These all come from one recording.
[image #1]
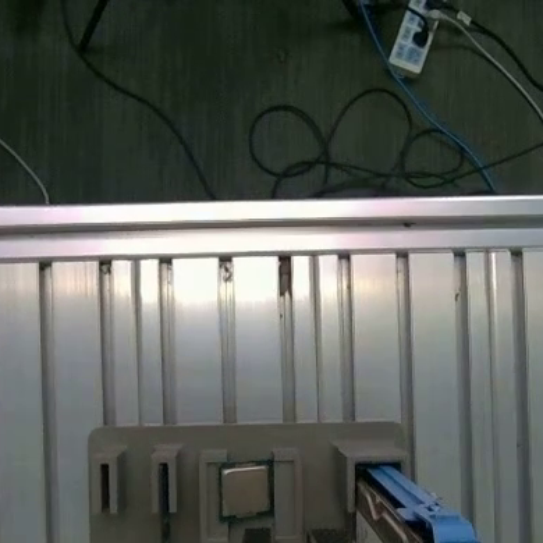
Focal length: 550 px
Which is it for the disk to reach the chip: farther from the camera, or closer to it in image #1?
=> farther
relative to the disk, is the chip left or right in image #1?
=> left
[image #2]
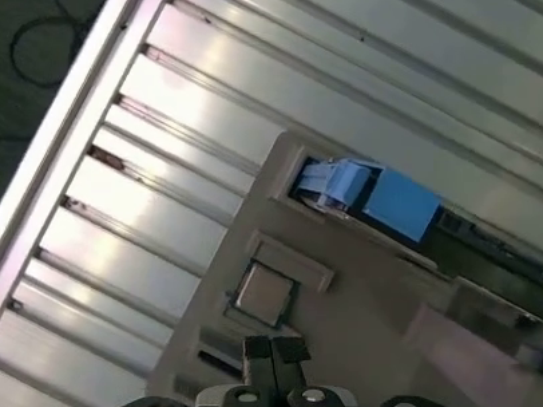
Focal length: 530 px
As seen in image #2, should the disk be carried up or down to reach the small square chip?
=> down
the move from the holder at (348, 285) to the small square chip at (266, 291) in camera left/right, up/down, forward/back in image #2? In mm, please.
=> left by 56, down by 1, back by 9
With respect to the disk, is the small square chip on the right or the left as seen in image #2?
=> left
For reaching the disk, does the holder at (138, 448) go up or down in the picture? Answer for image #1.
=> down
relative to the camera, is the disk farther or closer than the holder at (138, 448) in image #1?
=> closer
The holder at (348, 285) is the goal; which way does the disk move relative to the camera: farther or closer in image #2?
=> farther
